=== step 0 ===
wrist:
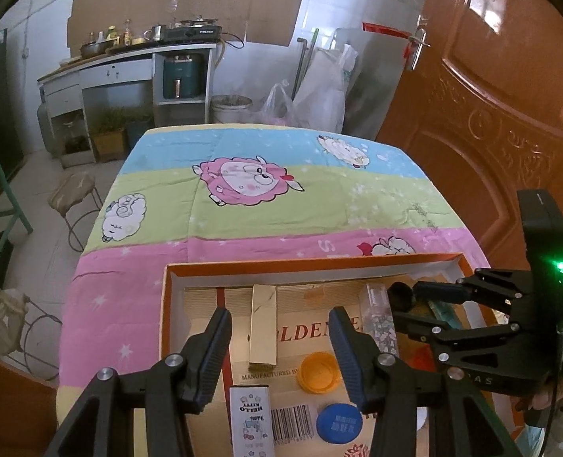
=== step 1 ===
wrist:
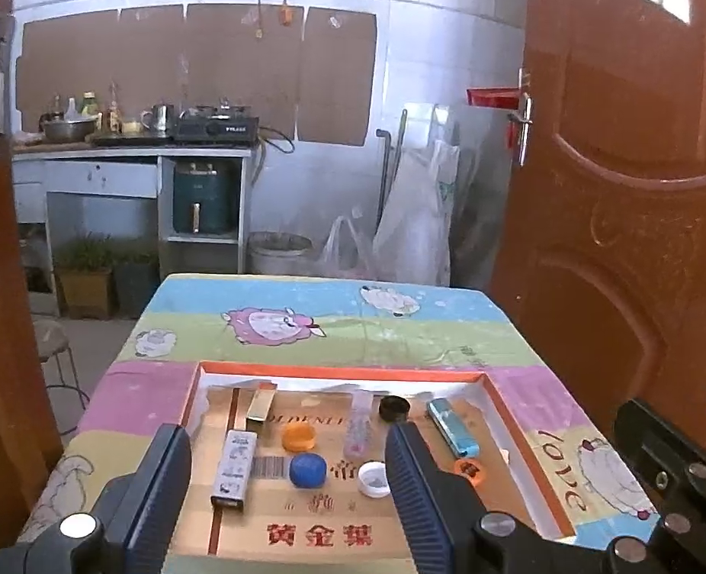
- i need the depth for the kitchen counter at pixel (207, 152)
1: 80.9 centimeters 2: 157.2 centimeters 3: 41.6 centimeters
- 2
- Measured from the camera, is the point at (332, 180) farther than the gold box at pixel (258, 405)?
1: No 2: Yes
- 2
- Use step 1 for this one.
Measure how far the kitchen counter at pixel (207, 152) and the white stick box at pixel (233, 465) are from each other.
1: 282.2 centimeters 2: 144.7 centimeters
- 2
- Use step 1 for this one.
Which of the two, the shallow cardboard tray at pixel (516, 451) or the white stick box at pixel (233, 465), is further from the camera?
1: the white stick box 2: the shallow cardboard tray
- 2
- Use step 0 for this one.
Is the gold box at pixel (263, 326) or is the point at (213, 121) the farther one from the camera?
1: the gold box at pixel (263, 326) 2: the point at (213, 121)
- 2
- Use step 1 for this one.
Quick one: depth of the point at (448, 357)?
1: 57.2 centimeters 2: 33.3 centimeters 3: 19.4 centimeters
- 1
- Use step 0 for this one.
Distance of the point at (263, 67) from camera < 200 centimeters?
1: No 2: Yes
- 2
